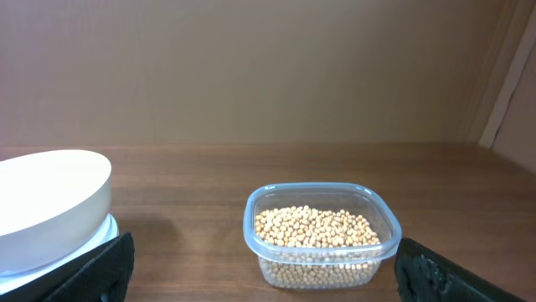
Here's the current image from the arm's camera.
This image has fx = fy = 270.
Prompt: sideways move needed to align with the bowl near 50,201, in millimetres?
Response: left 282

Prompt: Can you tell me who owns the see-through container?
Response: I can't tell who owns it just by looking.

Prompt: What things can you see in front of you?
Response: I can see a clear plastic container of pale beans and a white bowl-like object on a brown table, with my dark gripper fingers at the bottom.

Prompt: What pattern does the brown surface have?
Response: A wood grain pattern

Prompt: Tell me how much farther the gripper must advance to line up with the beans near 318,228. Measure in millimetres.
Response: 168

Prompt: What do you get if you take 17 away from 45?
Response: 28

